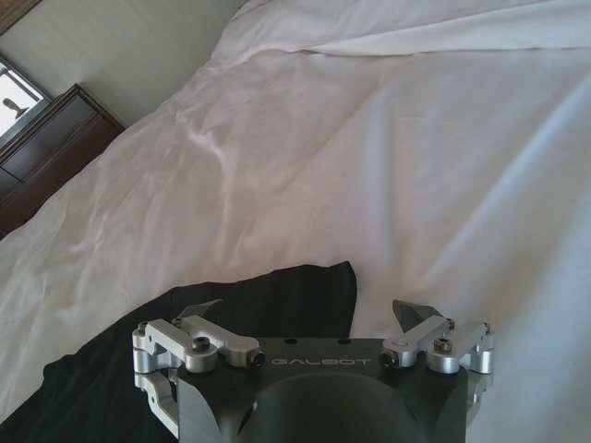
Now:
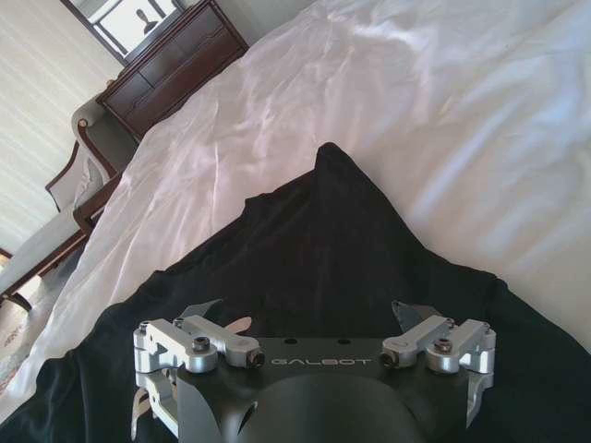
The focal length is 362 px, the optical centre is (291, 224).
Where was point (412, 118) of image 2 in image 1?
[210, 256]
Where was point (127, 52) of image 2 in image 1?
out of view
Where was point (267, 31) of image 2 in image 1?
[147, 113]
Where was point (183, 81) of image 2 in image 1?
[58, 172]
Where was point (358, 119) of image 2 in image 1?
[167, 254]
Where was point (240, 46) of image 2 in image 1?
[118, 131]
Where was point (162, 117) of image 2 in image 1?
[38, 212]
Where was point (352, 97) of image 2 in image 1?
[166, 224]
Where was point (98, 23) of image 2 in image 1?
out of view
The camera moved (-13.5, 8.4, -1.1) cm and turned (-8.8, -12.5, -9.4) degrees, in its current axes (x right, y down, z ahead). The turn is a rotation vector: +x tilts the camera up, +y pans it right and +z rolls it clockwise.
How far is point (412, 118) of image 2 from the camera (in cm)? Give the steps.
In image 1: (210, 256)
Lens distortion: small
With the camera's turn undone = (210, 256) rotated by (8.8, 12.5, 9.4) degrees = (291, 193)
Shift in x = 291 - 412 = -121 px
Pixels from centre = 291 - 291 = 0 px
Depth = (focal length * move right - pixels from centre * move ahead) / shift = (362 * (-13.5) - 0 * (-1.1)) / (-121) = (-4887 - 0) / (-121) = -4887 / (-121) = 40.4 cm
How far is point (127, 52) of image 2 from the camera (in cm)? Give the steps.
In image 1: out of view, so can't triangulate
Depth by eye ~ 278.1 cm
